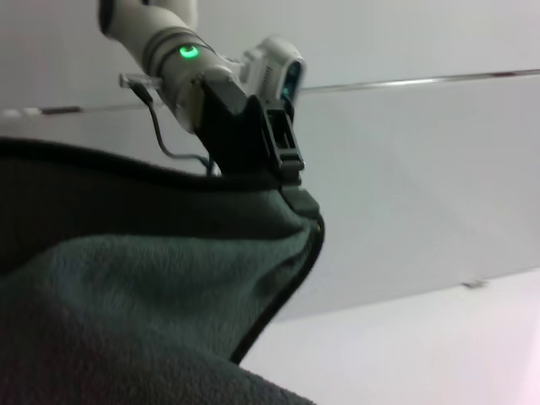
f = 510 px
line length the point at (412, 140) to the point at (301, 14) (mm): 252
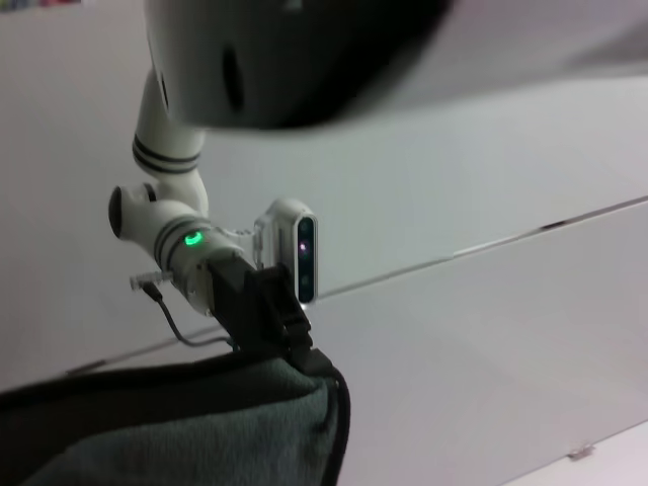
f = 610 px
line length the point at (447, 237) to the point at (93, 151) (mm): 431
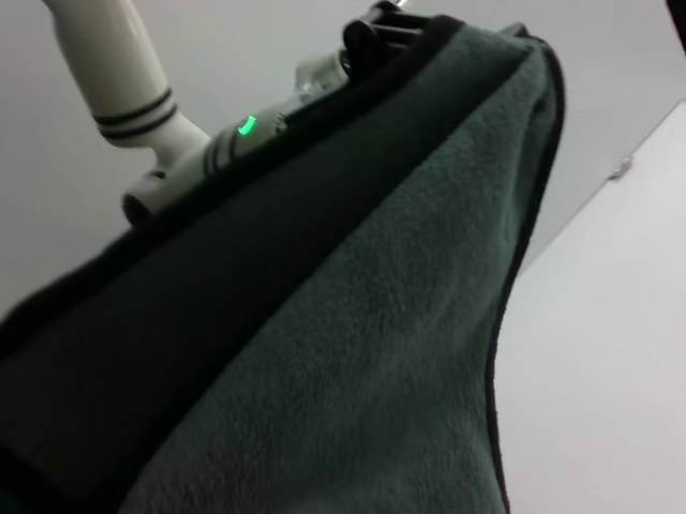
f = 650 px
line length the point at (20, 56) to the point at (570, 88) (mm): 622
